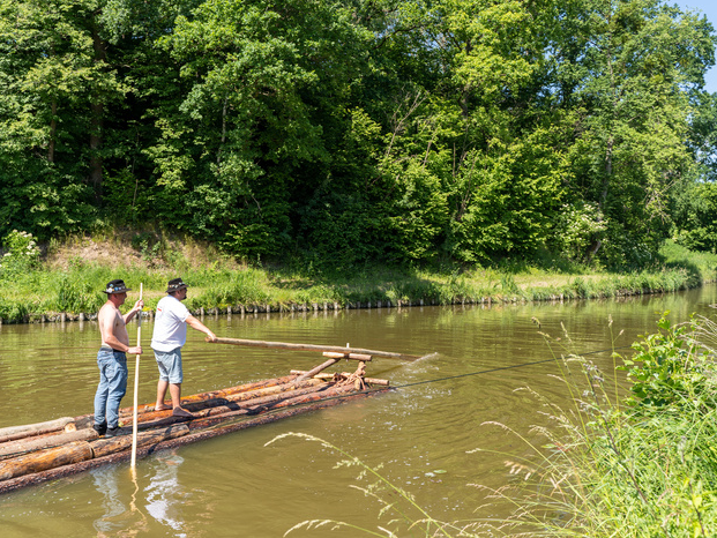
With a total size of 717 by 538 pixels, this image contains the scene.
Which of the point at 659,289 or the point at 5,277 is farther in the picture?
the point at 659,289

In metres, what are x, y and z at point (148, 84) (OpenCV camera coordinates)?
(-8.32, -7.29, 26.27)

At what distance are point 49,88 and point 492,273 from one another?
21.1 m

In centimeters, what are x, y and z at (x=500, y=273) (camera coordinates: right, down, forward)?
(694, 19, 3335)

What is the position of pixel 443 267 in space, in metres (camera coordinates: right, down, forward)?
(4.08, -0.09, 32.54)

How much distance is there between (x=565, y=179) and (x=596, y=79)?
19.2ft

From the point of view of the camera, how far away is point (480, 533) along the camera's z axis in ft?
18.8

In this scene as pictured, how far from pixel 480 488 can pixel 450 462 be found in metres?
0.88

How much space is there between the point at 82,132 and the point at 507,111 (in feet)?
77.2

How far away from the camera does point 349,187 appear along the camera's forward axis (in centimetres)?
3118

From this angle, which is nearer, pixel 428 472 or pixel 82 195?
pixel 428 472

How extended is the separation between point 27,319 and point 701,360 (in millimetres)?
18022

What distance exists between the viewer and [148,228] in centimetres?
2580

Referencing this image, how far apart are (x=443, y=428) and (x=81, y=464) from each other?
486cm

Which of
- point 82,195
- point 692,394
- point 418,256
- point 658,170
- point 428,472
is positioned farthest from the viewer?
point 658,170

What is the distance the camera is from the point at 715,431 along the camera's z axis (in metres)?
4.58

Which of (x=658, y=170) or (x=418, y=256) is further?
(x=658, y=170)

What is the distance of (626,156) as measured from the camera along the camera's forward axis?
123 ft

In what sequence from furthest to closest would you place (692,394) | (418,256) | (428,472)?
(418,256) → (428,472) → (692,394)

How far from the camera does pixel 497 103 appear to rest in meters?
37.6

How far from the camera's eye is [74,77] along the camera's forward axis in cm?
2225

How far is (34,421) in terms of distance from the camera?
9249 mm

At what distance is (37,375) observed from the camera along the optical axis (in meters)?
12.1
